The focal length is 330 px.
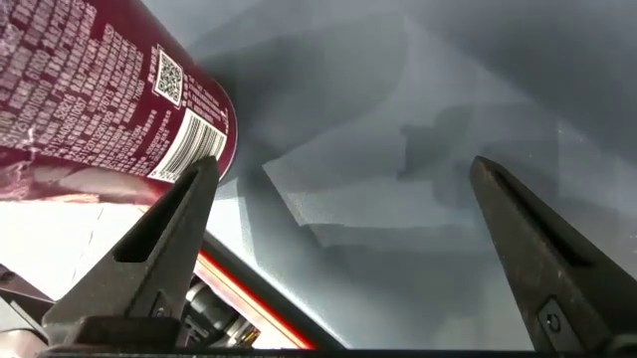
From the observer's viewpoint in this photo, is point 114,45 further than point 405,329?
No

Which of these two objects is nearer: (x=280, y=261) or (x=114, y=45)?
(x=114, y=45)

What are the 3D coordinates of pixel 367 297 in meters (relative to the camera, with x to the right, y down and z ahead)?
(0.020, 0.049, 0.134)

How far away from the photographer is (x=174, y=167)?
0.362 ft

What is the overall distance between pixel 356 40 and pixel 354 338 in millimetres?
130

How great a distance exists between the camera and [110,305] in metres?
0.065

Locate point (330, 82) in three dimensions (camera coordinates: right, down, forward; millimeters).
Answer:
(5, -44, 148)

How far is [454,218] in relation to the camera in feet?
0.449

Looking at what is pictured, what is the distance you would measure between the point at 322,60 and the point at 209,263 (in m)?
0.105

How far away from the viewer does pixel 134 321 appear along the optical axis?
6.2 cm

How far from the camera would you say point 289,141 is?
0.145m

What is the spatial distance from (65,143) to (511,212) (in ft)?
0.389

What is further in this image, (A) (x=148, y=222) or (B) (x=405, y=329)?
(B) (x=405, y=329)

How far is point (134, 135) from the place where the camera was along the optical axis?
0.090 meters

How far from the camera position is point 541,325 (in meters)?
0.082

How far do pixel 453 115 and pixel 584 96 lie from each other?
0.057 meters

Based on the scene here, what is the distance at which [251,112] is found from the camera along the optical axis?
0.484 ft

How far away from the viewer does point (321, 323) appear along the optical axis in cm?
13.4

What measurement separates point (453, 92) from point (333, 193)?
0.069 metres

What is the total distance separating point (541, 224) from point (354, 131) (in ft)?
0.256

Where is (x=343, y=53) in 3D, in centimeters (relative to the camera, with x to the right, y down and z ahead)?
(1.1, -5.7, 15.0)
